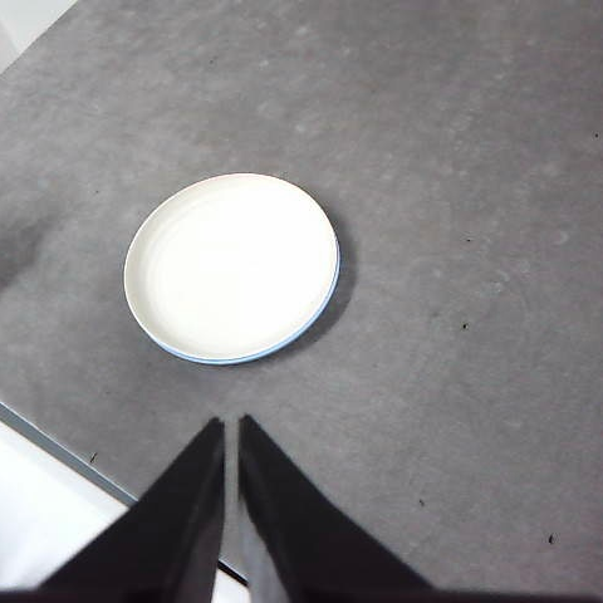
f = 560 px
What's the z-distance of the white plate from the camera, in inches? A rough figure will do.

21 inches.

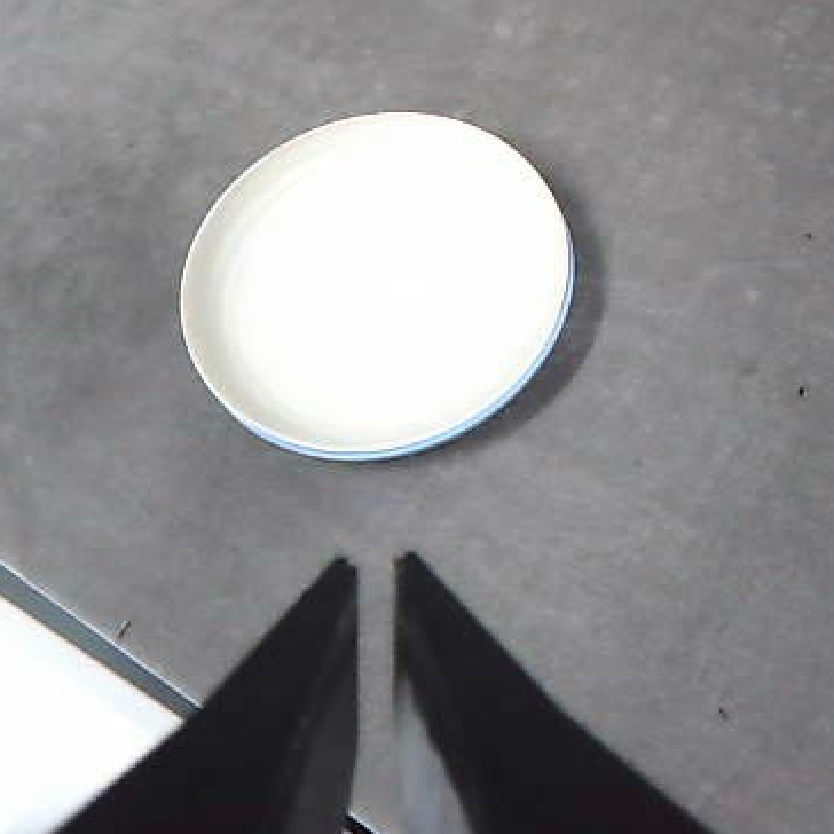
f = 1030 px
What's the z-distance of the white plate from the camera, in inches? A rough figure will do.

21 inches.

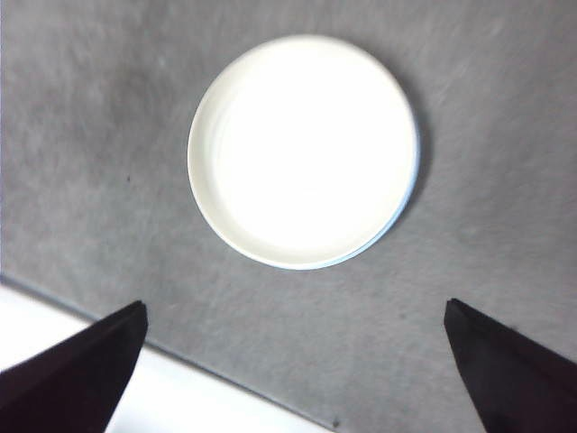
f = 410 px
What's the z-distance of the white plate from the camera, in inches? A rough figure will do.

15 inches.

